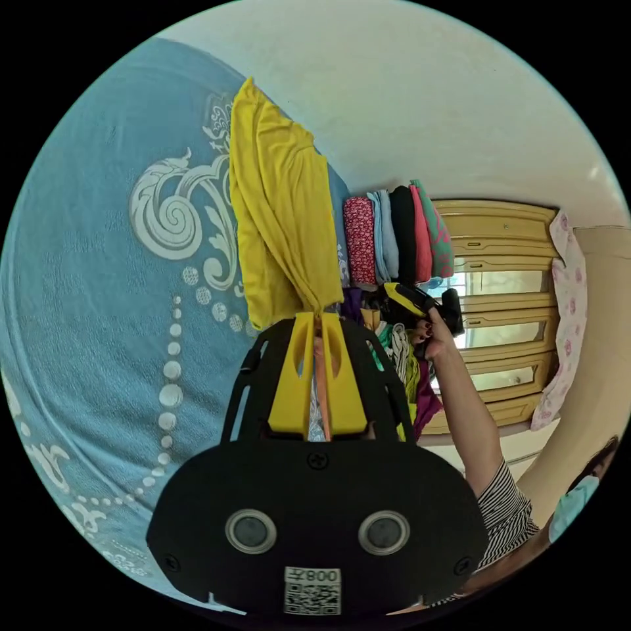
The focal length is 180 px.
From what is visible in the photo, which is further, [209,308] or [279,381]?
[209,308]

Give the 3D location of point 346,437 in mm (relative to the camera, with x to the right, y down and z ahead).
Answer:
(11, 45, 62)

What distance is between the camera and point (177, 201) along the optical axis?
5.55 inches

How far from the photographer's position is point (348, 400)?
7.1 cm

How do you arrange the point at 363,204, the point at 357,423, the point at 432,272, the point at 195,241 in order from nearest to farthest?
1. the point at 357,423
2. the point at 195,241
3. the point at 363,204
4. the point at 432,272

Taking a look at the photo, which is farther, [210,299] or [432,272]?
[432,272]

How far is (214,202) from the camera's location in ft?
0.616

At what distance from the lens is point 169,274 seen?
0.477ft

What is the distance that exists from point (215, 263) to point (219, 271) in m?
0.011

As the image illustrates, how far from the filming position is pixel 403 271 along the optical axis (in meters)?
0.814

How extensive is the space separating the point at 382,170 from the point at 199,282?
3.132ft

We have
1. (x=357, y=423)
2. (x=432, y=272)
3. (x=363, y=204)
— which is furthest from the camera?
(x=432, y=272)

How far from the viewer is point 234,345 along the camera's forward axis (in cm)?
21.7

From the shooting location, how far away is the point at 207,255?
0.186 m

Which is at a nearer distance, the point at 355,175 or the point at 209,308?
the point at 209,308

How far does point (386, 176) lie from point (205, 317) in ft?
3.404

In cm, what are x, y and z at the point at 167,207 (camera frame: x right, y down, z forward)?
(-15.6, -11.7, 13.2)

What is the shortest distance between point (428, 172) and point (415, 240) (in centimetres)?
45.2

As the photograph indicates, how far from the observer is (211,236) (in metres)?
0.189

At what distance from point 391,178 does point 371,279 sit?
23.89 inches

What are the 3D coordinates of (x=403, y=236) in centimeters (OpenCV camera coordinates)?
(37.6, -36.3, 71.0)

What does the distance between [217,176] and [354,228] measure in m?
0.609

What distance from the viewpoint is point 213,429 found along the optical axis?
0.565 ft
